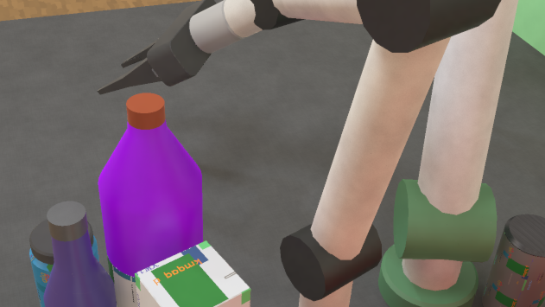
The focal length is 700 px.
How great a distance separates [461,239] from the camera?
732 mm

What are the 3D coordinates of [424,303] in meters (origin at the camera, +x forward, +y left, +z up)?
(0.776, -0.169, -0.166)

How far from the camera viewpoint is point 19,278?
32.62 inches

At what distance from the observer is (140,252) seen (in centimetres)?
61.0

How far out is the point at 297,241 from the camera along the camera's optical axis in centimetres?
62.8

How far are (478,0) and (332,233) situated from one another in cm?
24.7

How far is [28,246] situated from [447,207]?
19.71 inches

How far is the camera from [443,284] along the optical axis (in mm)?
786

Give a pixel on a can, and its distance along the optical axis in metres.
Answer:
[522,270], 0.740 metres

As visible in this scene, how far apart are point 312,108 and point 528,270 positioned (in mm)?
496

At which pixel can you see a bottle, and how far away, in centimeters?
(147, 206), 58.1 centimeters

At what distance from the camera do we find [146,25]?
134.4 centimetres

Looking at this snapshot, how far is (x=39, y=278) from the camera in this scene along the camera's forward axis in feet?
2.293

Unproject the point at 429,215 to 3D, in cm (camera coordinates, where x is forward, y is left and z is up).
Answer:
(72.9, -16.4, -6.5)

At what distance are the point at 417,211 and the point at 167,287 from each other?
294 millimetres

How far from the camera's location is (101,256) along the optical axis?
862 millimetres
